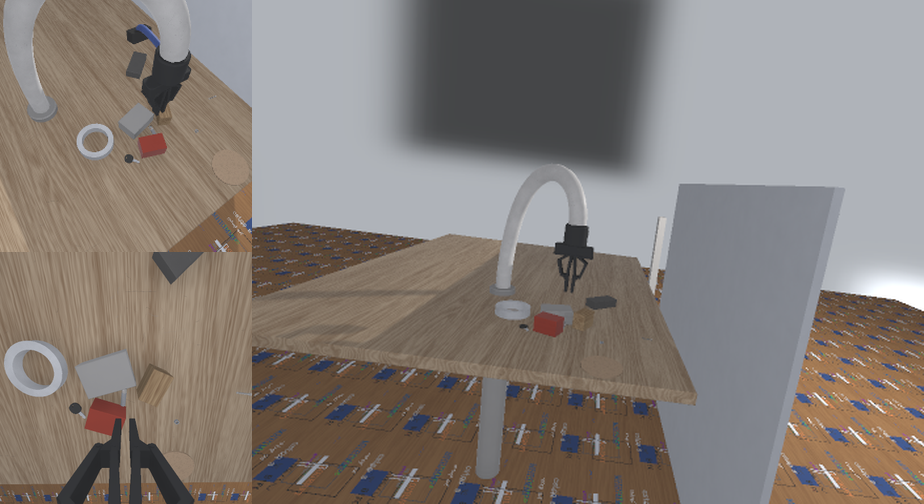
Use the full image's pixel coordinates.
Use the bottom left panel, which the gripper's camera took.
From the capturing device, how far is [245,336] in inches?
9.37

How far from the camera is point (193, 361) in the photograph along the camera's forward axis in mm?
253

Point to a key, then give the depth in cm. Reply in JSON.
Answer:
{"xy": [76, 409], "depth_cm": 28.6}

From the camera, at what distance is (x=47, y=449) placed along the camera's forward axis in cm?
32.6

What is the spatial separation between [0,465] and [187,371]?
52.4 centimetres

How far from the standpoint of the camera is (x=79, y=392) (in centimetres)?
27.6

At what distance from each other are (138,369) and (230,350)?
0.570 feet

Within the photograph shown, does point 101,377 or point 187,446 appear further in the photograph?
point 187,446

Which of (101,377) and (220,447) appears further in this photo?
(220,447)

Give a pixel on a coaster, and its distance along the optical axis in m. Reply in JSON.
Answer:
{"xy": [180, 463], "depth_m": 0.328}

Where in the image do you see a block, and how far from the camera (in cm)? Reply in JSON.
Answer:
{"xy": [153, 385], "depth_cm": 21.9}

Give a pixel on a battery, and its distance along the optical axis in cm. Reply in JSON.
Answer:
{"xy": [123, 397], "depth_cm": 26.7}

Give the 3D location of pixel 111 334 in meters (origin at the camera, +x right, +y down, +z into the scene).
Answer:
(-0.027, -0.080, 0.239)

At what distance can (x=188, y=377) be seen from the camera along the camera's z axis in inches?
10.34

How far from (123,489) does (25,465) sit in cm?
149.0

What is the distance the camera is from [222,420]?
293mm

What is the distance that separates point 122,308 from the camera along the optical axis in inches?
8.91

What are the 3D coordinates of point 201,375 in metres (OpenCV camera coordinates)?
(0.150, -0.006, 0.261)

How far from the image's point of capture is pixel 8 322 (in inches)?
9.24

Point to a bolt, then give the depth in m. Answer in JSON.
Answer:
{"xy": [244, 393], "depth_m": 0.267}

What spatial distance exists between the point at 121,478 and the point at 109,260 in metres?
0.481
